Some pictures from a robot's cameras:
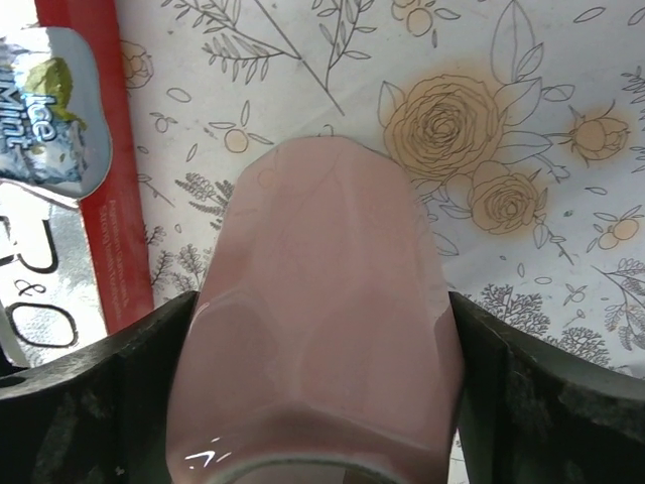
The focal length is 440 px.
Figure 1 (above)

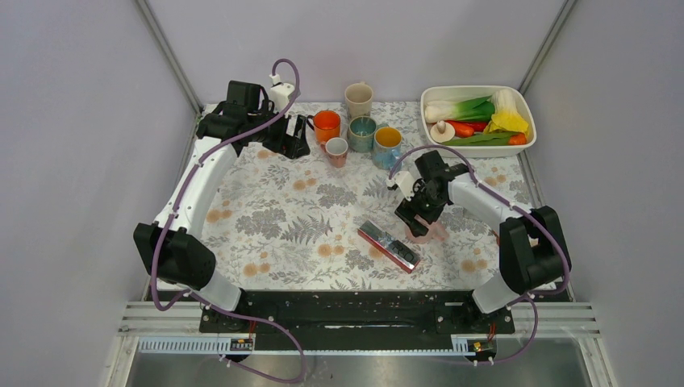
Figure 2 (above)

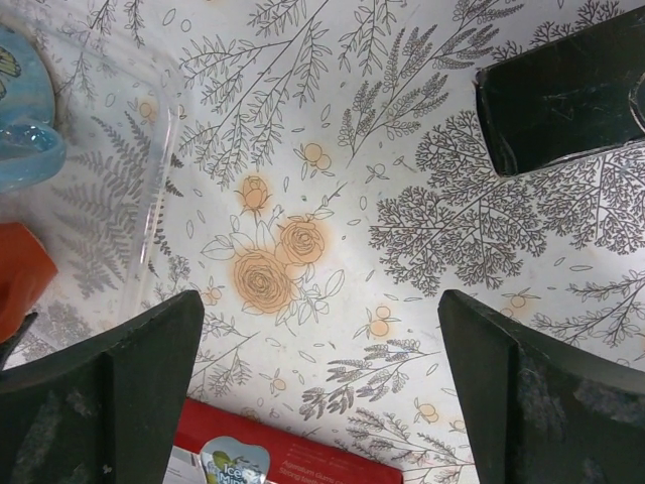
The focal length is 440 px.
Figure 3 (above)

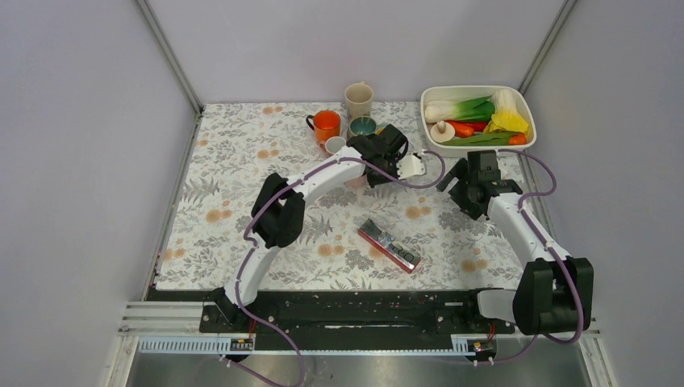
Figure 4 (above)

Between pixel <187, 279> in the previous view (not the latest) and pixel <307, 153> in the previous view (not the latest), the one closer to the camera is pixel <307, 153> in the previous view (not the latest).
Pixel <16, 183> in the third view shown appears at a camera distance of 22.7 cm.
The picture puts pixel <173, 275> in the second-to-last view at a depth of 29.9 cm.
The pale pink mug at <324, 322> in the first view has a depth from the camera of 9.5 cm.
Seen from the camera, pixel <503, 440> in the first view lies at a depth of 9.3 cm.
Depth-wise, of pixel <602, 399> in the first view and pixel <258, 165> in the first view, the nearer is pixel <602, 399> in the first view.
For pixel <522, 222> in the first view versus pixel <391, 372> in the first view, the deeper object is pixel <522, 222> in the first view.
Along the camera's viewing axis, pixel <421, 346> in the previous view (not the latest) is 24.9 cm out.
